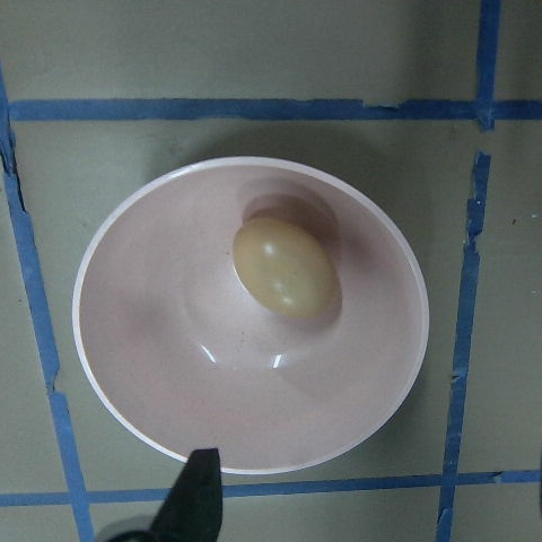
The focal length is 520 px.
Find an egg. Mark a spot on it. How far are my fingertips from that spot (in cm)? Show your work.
Where the fingertips would meet: pixel (376, 460), depth: about 16.0 cm
Egg: pixel (283, 268), depth: about 24.7 cm
Forward = object depth - fingertip depth = 24.7 - 16.0 = 8.7 cm
Right of the fingertips: about -3.7 cm
Down from the fingertips: about -6.0 cm
Distance = sqrt(forward^2 + right^2 + down^2) = sqrt(8.7^2 + (-3.7)^2 + (-6.0)^2) = 11.2 cm
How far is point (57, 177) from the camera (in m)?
0.262
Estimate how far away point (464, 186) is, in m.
0.279
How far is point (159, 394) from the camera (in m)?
0.251
